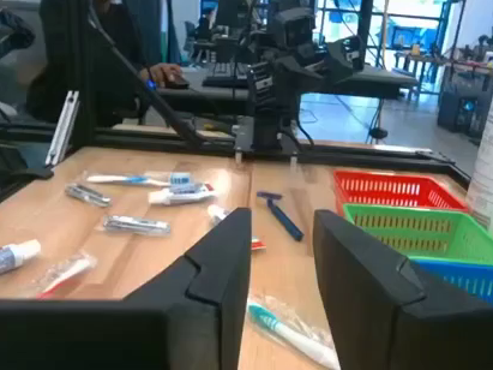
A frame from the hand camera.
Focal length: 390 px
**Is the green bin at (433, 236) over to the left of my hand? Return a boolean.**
false

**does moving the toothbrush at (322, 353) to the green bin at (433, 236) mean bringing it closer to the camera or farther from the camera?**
farther

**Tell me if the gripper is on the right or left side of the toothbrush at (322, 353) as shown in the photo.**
left

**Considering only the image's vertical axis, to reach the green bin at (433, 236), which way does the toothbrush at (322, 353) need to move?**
up

